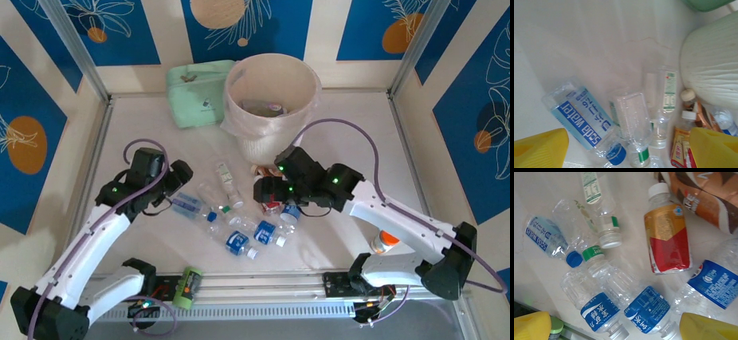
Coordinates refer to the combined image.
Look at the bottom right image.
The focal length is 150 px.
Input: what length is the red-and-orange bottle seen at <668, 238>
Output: 13.3 cm
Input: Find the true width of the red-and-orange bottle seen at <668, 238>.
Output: 5.5 cm
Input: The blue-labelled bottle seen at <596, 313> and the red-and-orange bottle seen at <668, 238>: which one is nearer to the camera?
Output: The red-and-orange bottle
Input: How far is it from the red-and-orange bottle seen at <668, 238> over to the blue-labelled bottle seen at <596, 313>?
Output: 16.5 cm
